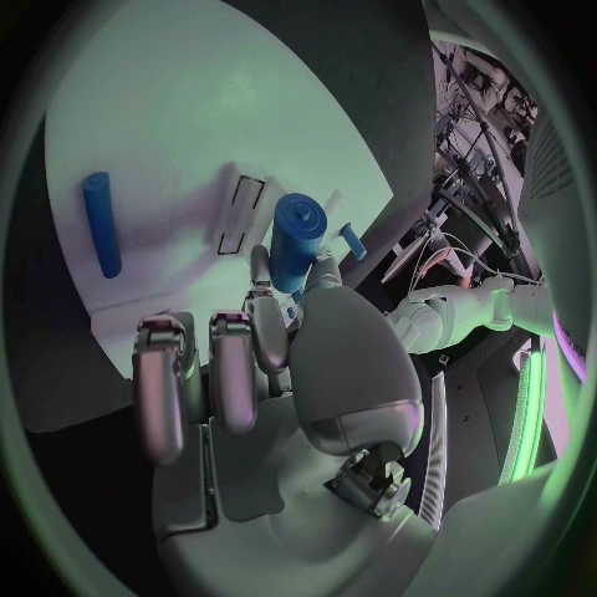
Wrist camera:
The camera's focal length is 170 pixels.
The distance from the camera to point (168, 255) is four inches.
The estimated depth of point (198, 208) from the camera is four inches.
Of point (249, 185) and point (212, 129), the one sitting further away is point (249, 185).
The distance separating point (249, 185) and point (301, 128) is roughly two inches.
